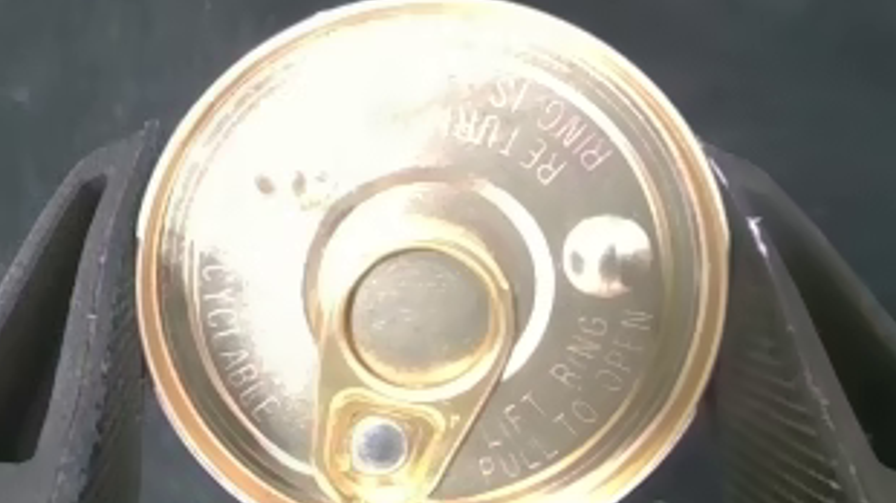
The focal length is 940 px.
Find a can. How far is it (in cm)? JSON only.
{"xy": [426, 316], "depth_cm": 10.1}
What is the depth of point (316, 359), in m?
0.104
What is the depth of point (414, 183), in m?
0.102
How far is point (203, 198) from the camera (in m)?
0.105
